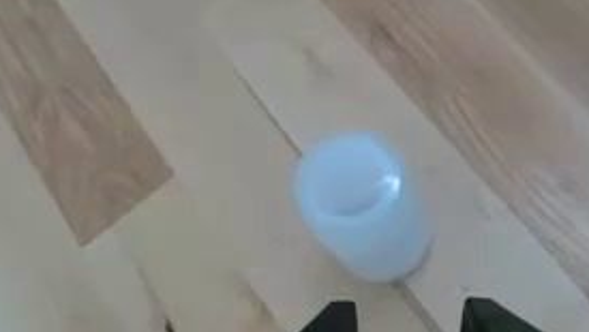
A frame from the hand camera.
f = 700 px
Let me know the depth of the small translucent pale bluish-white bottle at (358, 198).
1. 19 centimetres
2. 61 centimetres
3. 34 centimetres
1.

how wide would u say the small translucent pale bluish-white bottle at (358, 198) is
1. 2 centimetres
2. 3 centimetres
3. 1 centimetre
2.

